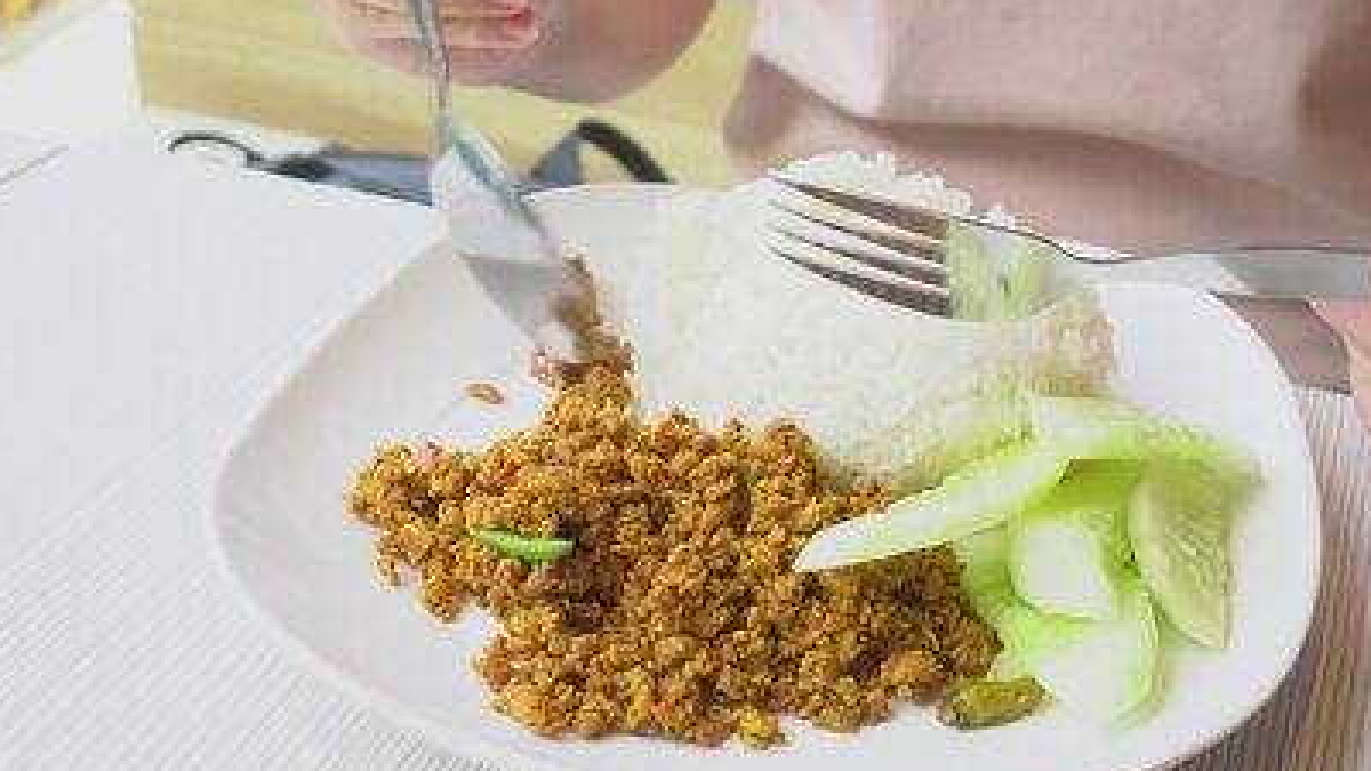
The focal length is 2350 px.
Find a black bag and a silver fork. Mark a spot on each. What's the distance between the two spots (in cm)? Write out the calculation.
Black bag: pixel (416, 169), depth ≈ 101.3 cm
Silver fork: pixel (1002, 251), depth ≈ 55.0 cm
Offset in the image plane ≈ 21.5 cm
Depth offset = 101.3 − 55.0 = 46.3 cm
Straight-line distance = √(offset in the image plane² + depth offset²) = √(21.5² + 46.3²) = 51.0 cm
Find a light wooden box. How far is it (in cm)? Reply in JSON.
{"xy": [317, 80], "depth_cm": 123.3}
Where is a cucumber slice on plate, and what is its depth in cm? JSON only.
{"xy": [940, 508], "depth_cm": 50.3}
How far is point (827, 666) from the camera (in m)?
0.48
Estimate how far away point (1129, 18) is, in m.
0.70
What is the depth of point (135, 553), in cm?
53.2
